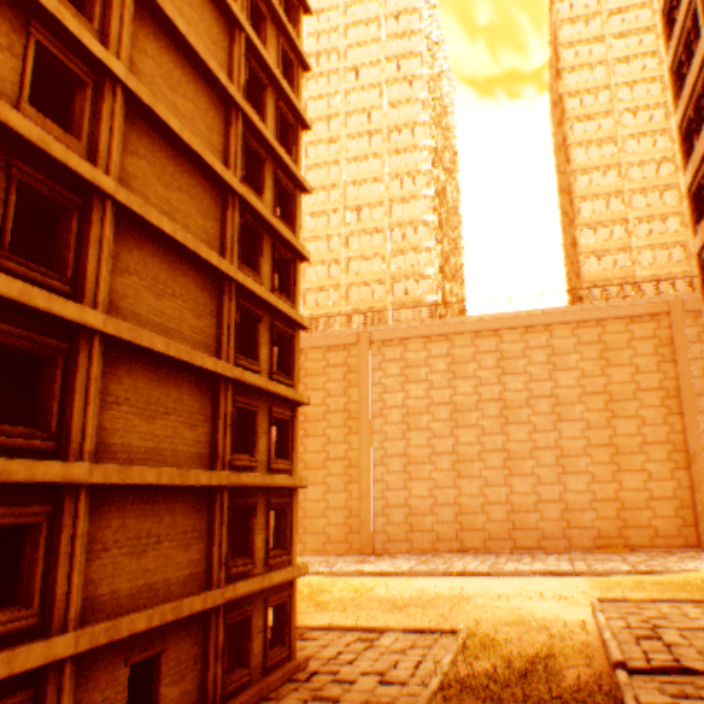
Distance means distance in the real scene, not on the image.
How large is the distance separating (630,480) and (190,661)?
34.3m

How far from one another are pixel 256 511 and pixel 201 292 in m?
6.97

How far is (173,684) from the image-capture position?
13.5m

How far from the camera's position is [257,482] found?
17.4 meters

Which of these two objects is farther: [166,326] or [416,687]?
[416,687]

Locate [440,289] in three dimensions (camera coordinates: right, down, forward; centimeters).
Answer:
(1009, -678, 6047)

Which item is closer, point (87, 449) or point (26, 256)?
point (87, 449)

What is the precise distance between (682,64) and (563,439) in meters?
25.7

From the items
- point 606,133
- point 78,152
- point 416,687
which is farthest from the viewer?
point 606,133

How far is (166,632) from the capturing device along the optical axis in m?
13.5

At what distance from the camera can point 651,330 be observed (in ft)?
131

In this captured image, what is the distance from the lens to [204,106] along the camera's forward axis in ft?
57.9

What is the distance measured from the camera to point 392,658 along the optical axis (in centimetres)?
1933

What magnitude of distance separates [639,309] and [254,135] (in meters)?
32.9

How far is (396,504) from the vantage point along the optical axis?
143 feet

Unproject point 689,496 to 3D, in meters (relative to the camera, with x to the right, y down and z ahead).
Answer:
(24.20, 10.36, 36.42)

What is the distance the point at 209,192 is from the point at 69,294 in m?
6.71

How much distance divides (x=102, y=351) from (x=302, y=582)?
23.9 m

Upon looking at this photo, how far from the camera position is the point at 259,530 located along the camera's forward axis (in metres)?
18.0

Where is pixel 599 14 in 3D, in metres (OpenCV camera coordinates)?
(26.72, -35.93, 58.02)

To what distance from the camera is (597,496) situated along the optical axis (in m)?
38.6

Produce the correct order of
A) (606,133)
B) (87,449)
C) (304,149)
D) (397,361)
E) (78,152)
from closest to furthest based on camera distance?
(87,449), (78,152), (397,361), (606,133), (304,149)
